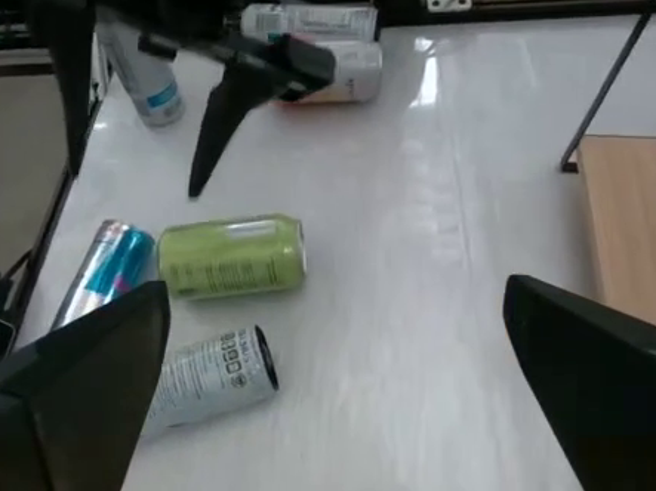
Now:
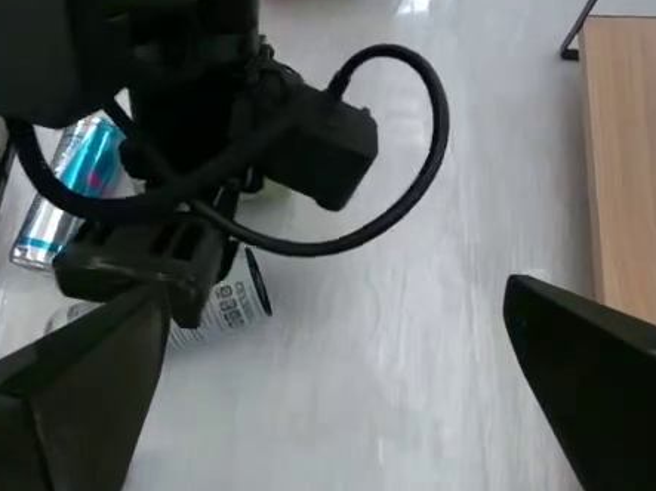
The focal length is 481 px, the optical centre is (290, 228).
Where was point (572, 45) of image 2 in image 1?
[571, 158]
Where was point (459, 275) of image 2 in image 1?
[476, 384]
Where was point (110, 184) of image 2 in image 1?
[136, 281]
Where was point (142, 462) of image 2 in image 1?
out of view
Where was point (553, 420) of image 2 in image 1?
on the gripper
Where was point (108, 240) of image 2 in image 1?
moved
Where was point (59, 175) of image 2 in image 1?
[87, 279]
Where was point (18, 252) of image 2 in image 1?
hidden
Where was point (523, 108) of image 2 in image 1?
[529, 217]
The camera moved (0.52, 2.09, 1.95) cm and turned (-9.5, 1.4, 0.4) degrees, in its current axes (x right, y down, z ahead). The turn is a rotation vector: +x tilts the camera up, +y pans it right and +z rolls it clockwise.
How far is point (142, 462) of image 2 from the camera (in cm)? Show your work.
In image 1: out of view, so can't triangulate
Depth ~ 35.5 cm
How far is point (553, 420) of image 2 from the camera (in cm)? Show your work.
In image 1: it moves with the camera, so can't triangulate
Depth ~ 9.2 cm
